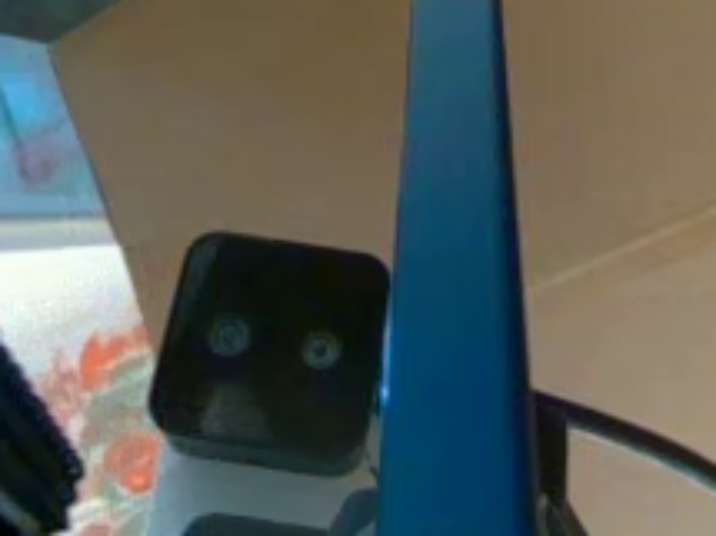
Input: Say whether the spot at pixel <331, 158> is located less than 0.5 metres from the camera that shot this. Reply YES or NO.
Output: NO.
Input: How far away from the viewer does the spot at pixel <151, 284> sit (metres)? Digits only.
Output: 1.022
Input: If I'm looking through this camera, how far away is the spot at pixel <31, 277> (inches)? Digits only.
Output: 82.3
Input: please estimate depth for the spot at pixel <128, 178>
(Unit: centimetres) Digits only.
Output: 102.4
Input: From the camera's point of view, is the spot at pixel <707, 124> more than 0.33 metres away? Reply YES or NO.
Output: YES.
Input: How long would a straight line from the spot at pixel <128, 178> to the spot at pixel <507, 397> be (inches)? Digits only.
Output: 38.7
